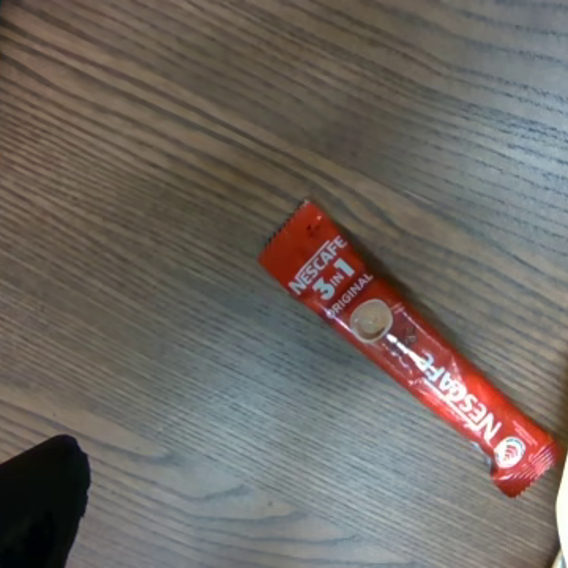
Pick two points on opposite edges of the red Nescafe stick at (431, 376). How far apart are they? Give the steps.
Real size: about 15.5 cm
Endpoints: (281, 227), (534, 478)
Size in the image = sqrt((534 - 281)^2 + (478 - 227)^2) = 356 px
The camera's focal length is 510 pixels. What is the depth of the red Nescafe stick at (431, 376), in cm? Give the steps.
Distance from the camera = focal length * real size / size in the image = 510 * 15.5 / 356 = 22.2 cm
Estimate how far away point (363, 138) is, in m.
0.202
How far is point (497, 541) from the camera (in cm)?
24.9
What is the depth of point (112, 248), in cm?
22.4
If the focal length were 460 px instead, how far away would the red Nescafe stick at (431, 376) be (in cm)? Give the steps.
Distance from the camera = focal length * real size / size in the image = 460 * 15.5 / 356 = 20.0 cm
